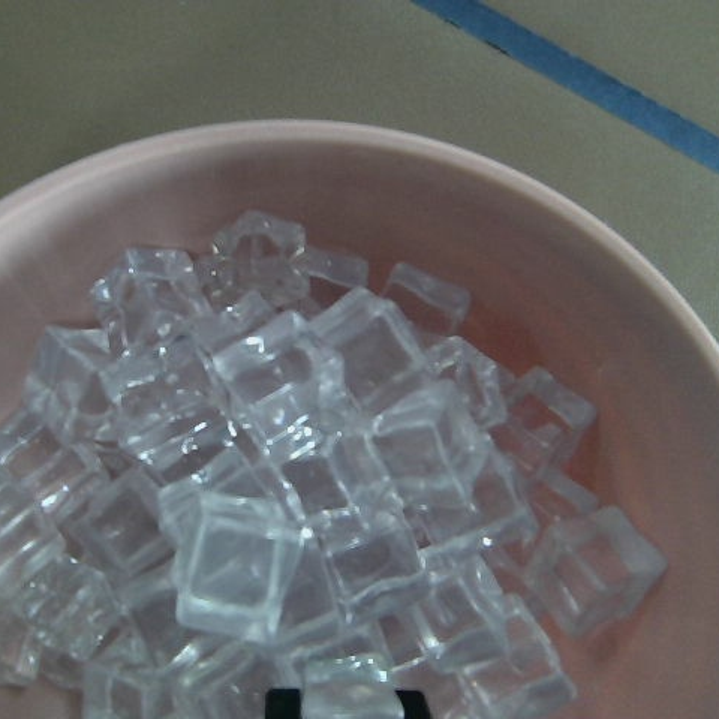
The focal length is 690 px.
**For my lab report, what is the width of the ice at (592, 568), in centimeters?**
3.0cm

